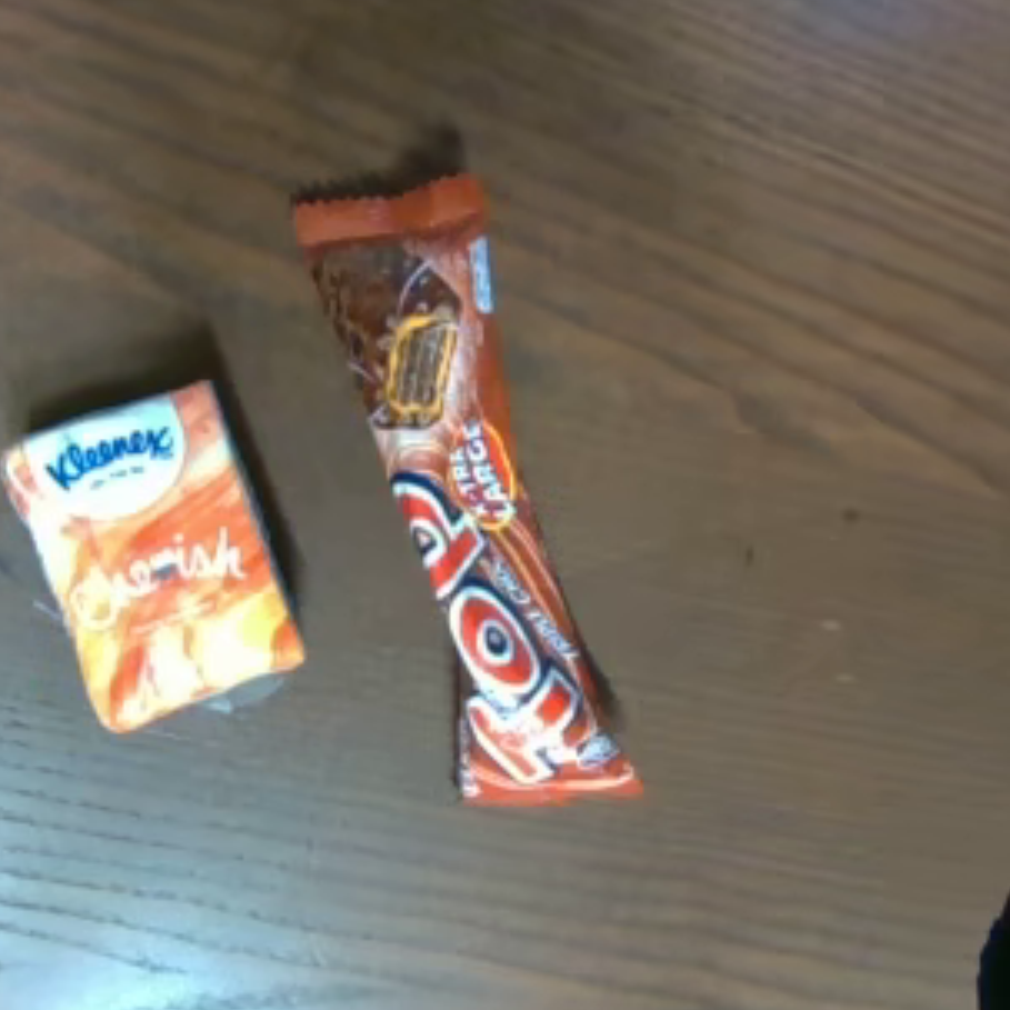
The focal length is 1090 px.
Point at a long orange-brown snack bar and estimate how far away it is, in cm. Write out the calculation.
Location: (395, 248)
Opposite edges: (386, 198), (546, 801)
Apparent size = √((546 − 386)² + (801 − 198)²) = 624 px
Real size ≈ 16.6 cm
Depth = focal length × real size ÷ apparent size = 1090 × 16.6 ÷ 624 = 29.0 cm
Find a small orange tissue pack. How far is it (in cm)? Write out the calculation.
Location: (128, 485)
Opposite edges: (100, 412), (210, 699)
Apparent size = √((210 − 100)² + (699 − 412)²) = 307 px
Real size ≈ 7.3 cm
Depth = focal length × real size ÷ apparent size = 1090 × 7.3 ÷ 307 = 25.9 cm
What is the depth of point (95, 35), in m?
0.277
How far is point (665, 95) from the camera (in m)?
0.319
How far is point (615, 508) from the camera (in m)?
0.324
